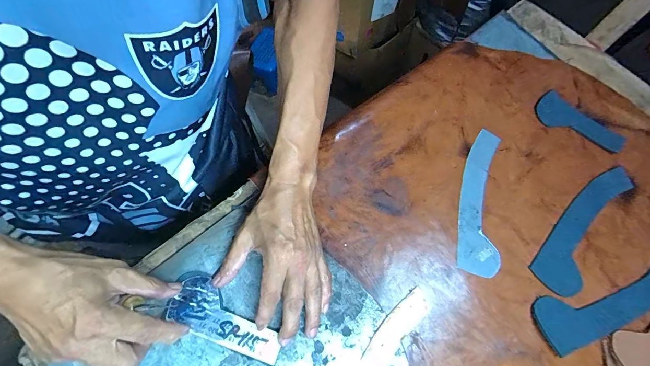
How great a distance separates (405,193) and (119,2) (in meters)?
0.334

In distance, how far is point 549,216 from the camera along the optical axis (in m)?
0.400

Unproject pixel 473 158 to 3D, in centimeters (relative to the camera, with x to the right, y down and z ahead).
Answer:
(20.2, -3.3, 42.2)

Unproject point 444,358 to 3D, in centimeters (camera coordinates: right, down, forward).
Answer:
(12.9, 18.9, 33.0)

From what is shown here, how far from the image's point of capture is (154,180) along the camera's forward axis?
33.7 cm

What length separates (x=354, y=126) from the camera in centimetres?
41.4

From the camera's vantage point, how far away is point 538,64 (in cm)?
47.2

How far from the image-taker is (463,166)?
1.368 ft

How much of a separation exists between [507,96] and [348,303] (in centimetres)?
38.0

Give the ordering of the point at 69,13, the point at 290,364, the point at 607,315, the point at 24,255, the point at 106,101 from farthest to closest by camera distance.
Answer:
the point at 607,315
the point at 290,364
the point at 24,255
the point at 106,101
the point at 69,13

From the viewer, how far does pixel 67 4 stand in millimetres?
158

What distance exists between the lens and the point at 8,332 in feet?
3.744

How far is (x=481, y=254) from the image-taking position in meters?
0.372

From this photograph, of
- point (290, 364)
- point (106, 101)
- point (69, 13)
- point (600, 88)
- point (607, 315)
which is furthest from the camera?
point (600, 88)

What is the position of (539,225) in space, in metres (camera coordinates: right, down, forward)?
(0.271, 0.054, 0.391)

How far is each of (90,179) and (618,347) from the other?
1.849 ft

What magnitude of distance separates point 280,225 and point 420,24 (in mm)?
1362

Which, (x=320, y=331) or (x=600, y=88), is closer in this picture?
(x=320, y=331)

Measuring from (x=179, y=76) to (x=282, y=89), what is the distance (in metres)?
0.132

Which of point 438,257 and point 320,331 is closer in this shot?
point 320,331

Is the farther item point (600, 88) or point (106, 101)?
point (600, 88)

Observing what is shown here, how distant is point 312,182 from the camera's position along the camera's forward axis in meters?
0.346

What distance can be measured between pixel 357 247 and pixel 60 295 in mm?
275
